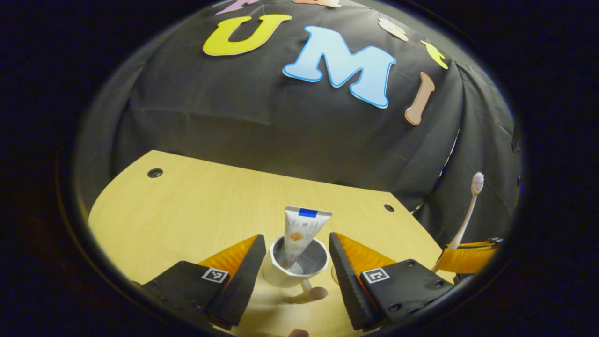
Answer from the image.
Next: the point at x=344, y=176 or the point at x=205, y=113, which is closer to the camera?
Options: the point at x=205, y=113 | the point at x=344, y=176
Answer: the point at x=205, y=113
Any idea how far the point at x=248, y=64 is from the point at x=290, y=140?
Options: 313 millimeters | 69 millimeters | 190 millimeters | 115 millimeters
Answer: 313 millimeters
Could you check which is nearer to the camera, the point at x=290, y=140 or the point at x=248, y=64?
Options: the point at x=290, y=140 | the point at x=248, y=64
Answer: the point at x=248, y=64
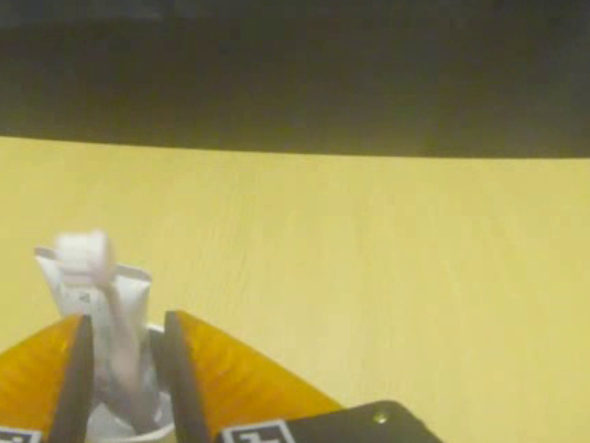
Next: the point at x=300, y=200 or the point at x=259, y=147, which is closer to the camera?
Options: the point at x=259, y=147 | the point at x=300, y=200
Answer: the point at x=300, y=200
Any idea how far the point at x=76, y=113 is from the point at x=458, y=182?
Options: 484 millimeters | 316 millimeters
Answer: 484 millimeters
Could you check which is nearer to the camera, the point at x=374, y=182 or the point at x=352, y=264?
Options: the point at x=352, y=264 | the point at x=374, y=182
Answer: the point at x=352, y=264
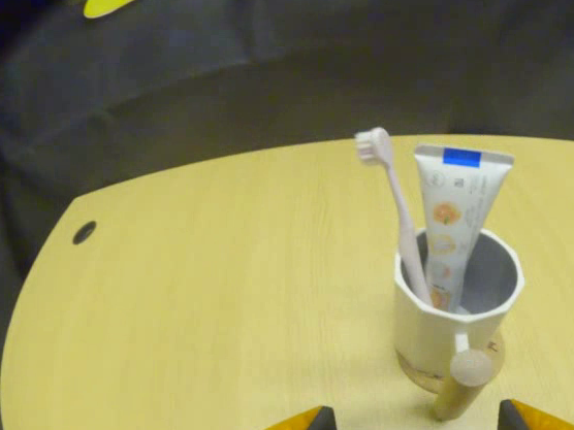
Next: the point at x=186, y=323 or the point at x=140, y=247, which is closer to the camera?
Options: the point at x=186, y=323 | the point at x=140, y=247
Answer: the point at x=186, y=323
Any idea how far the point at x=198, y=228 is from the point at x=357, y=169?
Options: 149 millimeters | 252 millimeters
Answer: 252 millimeters
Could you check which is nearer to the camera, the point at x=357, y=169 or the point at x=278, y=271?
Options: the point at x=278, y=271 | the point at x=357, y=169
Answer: the point at x=278, y=271
